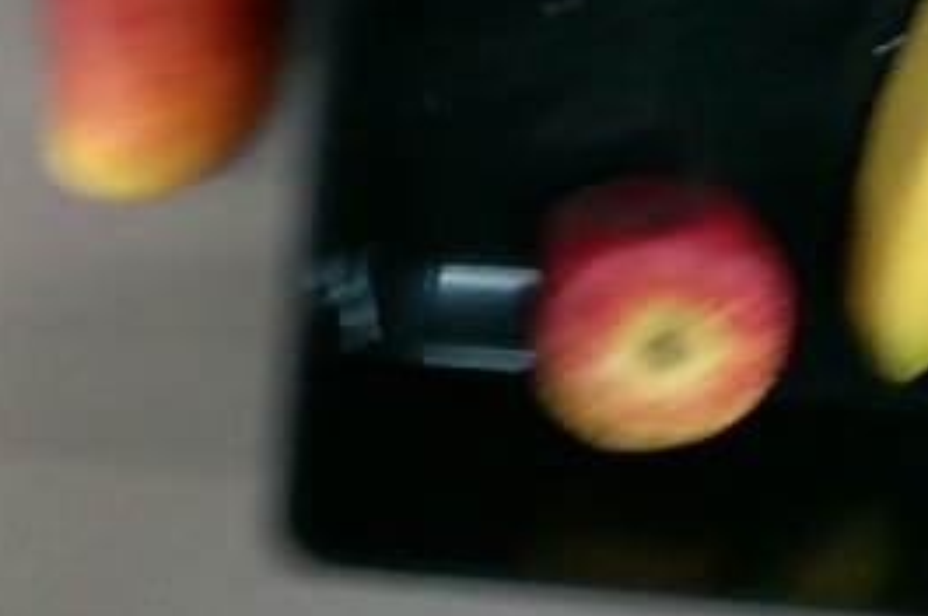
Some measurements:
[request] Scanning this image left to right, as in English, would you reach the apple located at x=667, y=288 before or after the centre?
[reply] After
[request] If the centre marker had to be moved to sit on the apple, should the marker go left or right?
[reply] Right
